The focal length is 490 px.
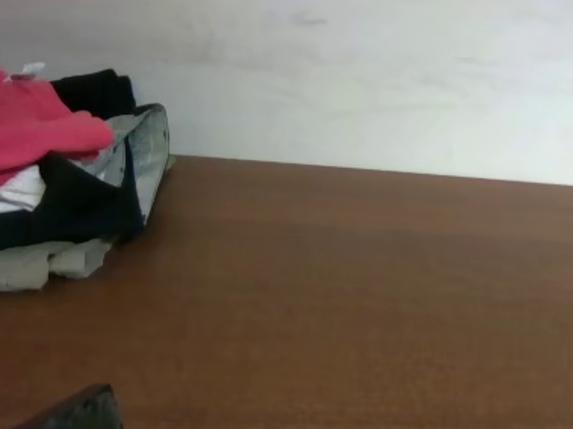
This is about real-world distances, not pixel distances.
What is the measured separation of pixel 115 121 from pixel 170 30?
0.447ft

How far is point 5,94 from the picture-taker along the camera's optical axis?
0.46m

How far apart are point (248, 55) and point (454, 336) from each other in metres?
0.39

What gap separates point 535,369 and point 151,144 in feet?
1.35

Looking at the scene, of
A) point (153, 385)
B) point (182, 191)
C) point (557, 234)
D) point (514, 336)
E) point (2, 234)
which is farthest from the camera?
point (182, 191)

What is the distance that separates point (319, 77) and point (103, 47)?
0.806ft

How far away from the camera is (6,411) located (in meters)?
0.30

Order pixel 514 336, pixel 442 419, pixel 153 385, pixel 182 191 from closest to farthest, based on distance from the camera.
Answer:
pixel 442 419, pixel 153 385, pixel 514 336, pixel 182 191

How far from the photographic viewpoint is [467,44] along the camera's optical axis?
1.770ft

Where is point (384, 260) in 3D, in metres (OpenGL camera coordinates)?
(0.090, -0.042, -0.439)

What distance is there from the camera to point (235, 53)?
581mm

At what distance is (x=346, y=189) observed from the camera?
56.8 centimetres

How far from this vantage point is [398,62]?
1.838ft

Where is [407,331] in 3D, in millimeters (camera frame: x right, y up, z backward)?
(90, -88, -355)

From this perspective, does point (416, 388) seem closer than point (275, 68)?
Yes

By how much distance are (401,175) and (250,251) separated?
24.9cm

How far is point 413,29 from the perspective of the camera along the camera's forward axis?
1.777 ft

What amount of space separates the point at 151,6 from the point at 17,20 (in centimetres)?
15.1

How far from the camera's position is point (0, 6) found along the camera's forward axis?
0.59 m

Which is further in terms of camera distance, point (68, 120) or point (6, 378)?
point (68, 120)

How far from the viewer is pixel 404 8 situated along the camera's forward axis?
1.747 feet

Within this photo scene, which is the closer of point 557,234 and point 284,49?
point 557,234

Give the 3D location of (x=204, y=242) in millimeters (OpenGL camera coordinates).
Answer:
(-72, -26, -464)
